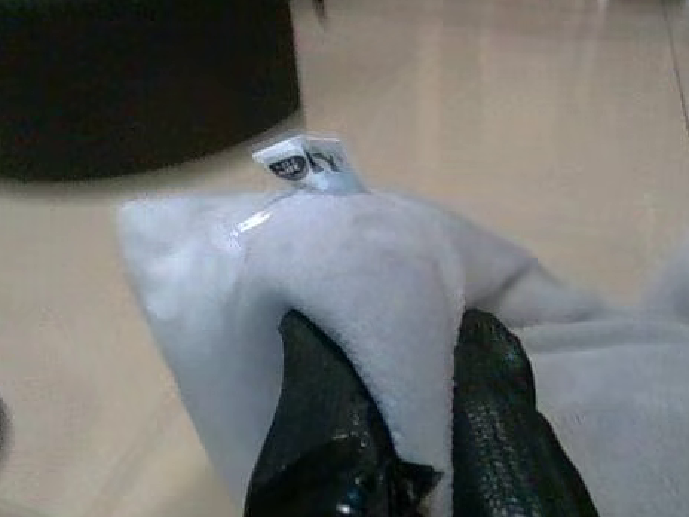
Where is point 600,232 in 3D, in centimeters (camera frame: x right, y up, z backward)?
(35.2, 3.5, -83.0)

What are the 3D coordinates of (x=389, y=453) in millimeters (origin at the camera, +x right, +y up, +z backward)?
(4, -19, -58)

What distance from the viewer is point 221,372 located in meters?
0.122

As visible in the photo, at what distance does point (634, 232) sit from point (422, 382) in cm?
86.0

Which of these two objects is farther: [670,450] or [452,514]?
[670,450]

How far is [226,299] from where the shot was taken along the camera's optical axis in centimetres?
11.6

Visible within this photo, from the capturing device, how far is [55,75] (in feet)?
2.995

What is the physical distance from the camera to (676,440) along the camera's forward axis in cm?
10.7

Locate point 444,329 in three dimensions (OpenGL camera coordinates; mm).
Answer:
(11, -8, -68)

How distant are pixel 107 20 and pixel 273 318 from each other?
931 millimetres

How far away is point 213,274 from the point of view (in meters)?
0.125

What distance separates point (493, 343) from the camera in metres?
0.069

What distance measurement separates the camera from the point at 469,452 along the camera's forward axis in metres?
0.060

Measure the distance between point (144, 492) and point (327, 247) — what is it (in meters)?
0.593

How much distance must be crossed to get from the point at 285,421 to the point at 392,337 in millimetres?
14

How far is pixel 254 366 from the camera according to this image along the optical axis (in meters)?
0.111

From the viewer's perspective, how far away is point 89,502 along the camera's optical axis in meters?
0.585

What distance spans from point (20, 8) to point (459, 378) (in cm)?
98.4
